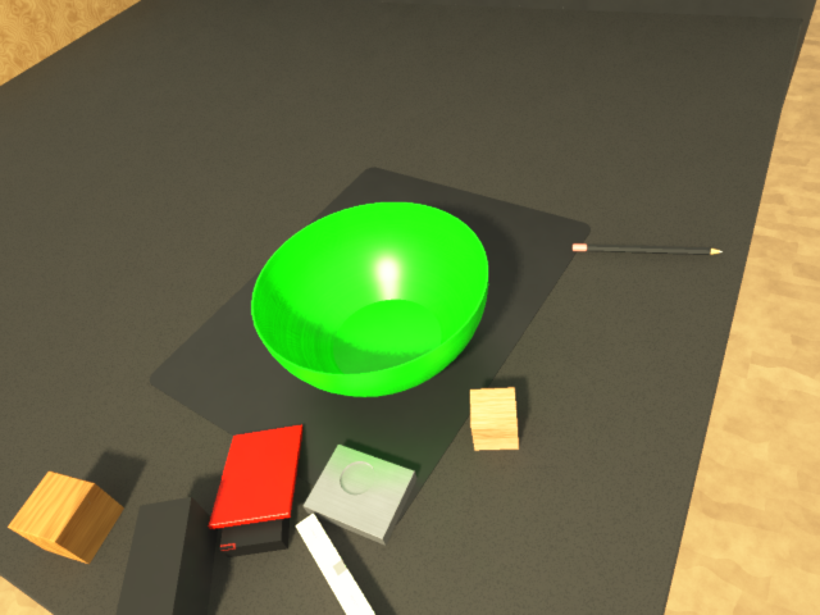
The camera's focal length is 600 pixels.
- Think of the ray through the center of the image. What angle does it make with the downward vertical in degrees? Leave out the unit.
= 43
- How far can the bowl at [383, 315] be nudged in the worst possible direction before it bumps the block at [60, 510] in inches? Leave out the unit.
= 7
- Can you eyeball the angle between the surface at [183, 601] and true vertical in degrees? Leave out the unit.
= 0
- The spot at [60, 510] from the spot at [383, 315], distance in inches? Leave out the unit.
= 13
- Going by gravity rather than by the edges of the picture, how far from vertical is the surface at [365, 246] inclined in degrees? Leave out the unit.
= 28
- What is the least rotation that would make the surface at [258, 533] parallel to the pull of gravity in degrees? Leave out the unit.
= 90
